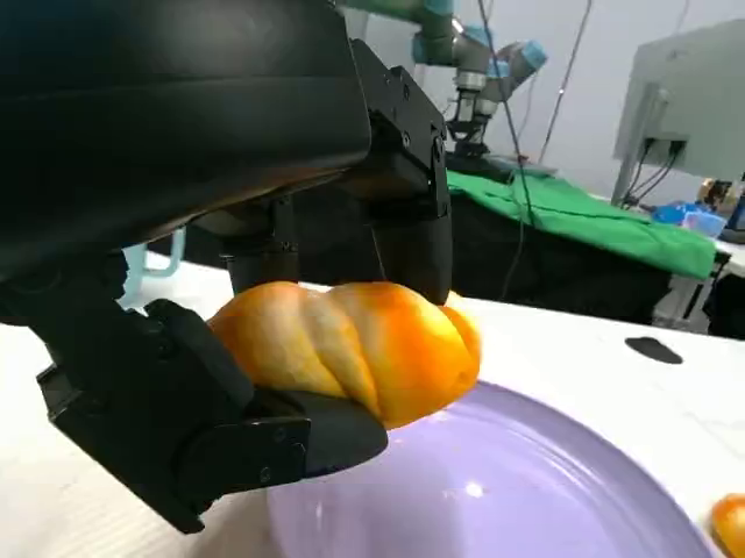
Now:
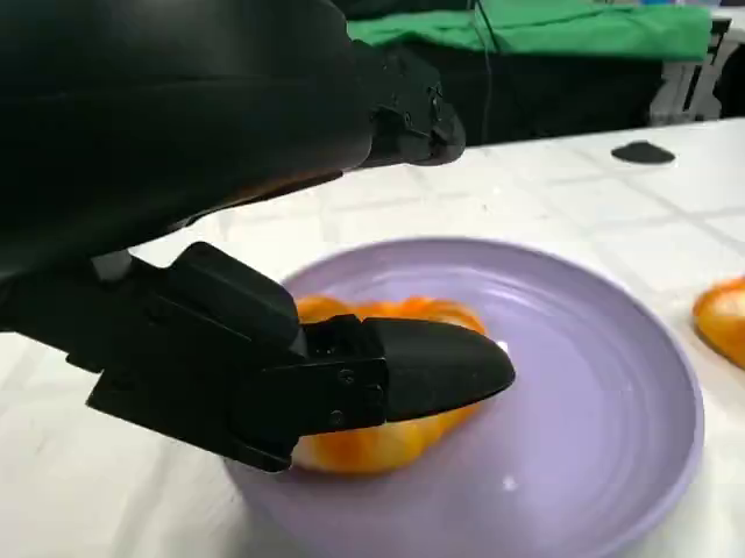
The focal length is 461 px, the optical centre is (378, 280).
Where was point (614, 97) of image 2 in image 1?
[624, 291]
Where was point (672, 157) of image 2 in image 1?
[680, 360]
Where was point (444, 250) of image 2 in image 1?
[474, 389]
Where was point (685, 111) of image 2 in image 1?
[683, 319]
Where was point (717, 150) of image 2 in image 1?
[718, 364]
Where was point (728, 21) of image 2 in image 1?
[729, 255]
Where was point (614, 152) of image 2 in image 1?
[626, 341]
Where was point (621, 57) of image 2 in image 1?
[636, 259]
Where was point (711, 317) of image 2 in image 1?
[730, 524]
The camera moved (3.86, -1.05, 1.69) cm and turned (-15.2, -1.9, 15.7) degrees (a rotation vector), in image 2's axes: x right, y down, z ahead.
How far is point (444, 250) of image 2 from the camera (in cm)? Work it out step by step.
In image 1: (474, 389)
Lens distortion: small
Without the rotation = (474, 389) rotated by (15.2, 1.9, -15.7) degrees = (497, 235)
Shift in x = 497 - 444 = 53 px
Pixels from centre = 497 - 378 = 119 px
Depth = (focal length * move right - pixels from centre * move ahead) / shift = (461 * 3.86 - 119 * 1.69) / 53 = (1779.46 - 201.11) / 53 = 1578.35 / 53 = 29.8 cm
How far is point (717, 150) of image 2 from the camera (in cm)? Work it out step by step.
In image 1: (718, 364)
Lens distortion: small
Without the rotation = (718, 364) rotated by (15.2, 1.9, -15.7) degrees = (741, 142)
Shift in x = 741 - 717 = 24 px
Pixels from centre = 741 - 378 = 363 px
Depth = (focal length * move right - pixels from centre * move ahead) / shift = (461 * 3.86 - 363 * 1.69) / 24 = (1779.46 - 613.47) / 24 = 1165.99 / 24 = 48.6 cm
